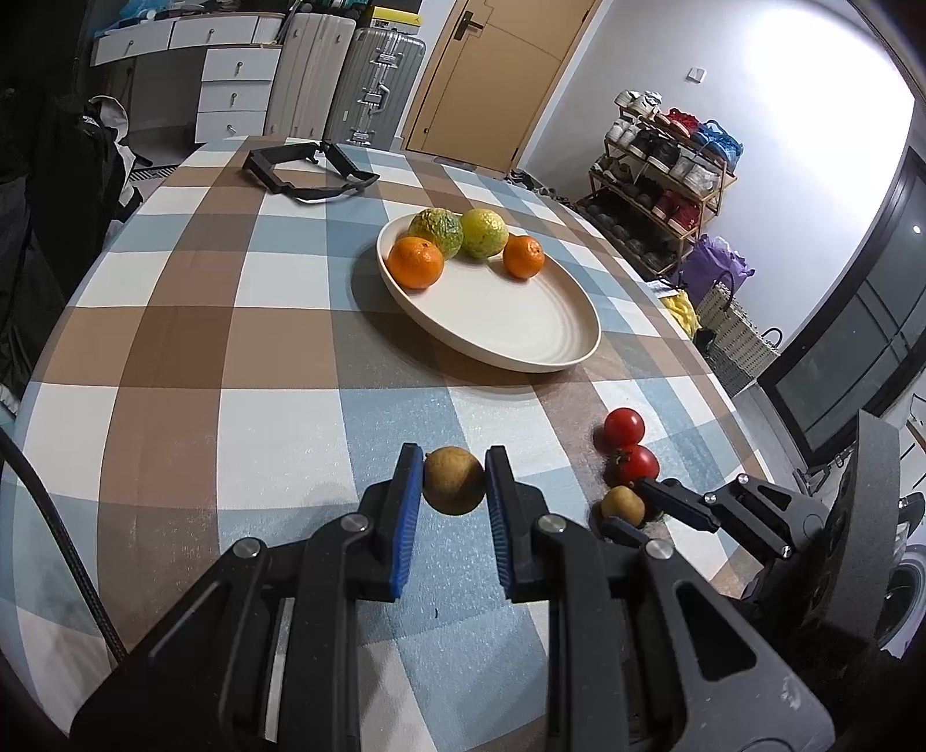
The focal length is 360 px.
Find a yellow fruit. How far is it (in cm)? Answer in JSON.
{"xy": [455, 484], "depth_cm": 11.4}
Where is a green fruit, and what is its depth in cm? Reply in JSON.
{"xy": [438, 225], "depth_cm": 31.0}
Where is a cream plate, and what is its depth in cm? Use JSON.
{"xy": [541, 324], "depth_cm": 34.5}
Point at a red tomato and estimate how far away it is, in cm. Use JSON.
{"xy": [625, 429], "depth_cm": 25.6}
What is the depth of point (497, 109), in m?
2.244
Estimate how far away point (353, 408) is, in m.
0.210
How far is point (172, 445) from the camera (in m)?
0.145
